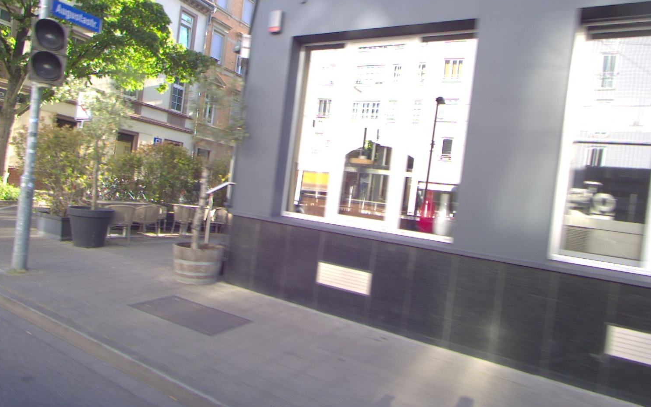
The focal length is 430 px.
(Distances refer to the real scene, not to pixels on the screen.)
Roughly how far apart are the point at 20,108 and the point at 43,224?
13302 mm

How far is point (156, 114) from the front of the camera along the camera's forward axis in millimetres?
24321

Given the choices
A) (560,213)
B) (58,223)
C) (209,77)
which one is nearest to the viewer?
(560,213)

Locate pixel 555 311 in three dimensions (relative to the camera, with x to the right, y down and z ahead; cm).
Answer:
(211, 96, 399)

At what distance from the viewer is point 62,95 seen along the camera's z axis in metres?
7.65

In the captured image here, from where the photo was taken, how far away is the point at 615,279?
376 centimetres

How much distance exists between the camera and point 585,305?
12.8 feet

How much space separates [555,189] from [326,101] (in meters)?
3.87

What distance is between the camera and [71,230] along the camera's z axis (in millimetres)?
7800

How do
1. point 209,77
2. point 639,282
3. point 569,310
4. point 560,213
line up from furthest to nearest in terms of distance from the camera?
point 209,77, point 560,213, point 569,310, point 639,282

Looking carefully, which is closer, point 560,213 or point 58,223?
point 560,213

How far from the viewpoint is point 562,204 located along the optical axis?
14.7ft

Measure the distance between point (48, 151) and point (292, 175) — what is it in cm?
512

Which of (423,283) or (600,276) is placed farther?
(423,283)

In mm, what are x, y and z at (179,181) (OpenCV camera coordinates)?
(-4142, -595, 12113)

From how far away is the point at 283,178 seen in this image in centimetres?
586

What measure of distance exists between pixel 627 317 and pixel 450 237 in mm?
1843

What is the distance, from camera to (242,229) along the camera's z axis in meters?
5.86

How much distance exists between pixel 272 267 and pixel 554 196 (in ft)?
10.9

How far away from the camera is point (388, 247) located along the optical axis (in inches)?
189

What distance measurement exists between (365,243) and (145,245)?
220 inches

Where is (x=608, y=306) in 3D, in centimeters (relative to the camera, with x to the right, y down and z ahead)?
(247, 87, 380)

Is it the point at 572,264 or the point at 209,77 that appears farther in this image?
the point at 209,77
